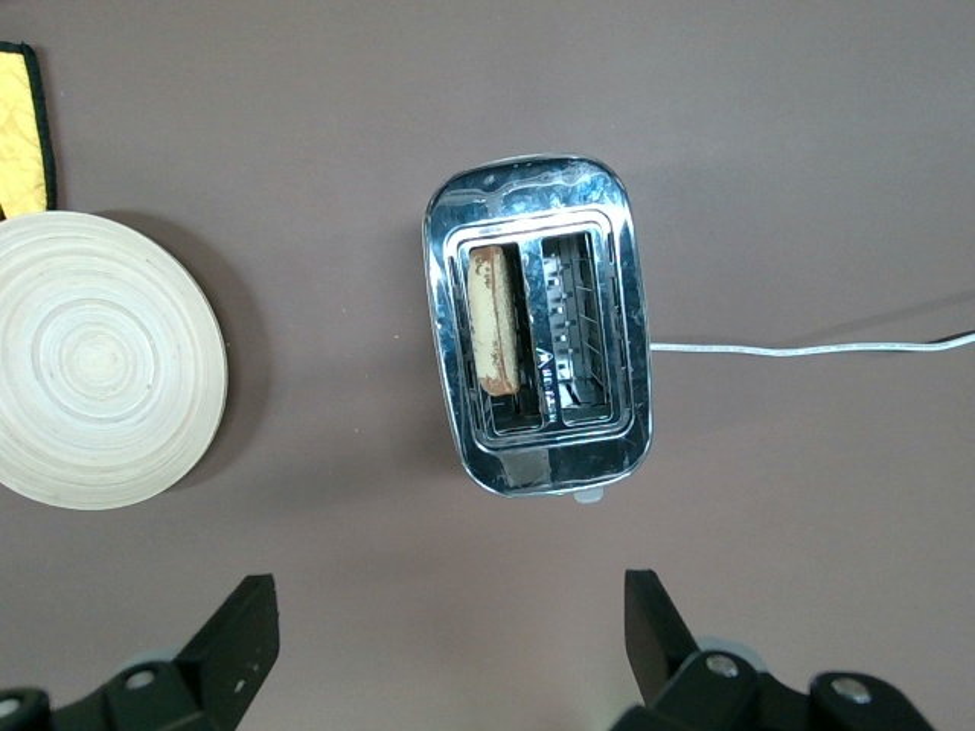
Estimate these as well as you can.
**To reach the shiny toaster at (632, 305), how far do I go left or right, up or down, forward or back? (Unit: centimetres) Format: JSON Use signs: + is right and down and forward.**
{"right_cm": 11.6, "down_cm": -7.4, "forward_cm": 27.2}

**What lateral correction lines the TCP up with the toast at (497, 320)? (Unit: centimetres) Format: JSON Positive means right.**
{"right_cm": 1.8}

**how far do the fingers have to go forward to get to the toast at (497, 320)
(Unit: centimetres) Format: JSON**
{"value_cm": 25.6}

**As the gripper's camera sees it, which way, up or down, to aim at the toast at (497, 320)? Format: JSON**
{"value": "up"}

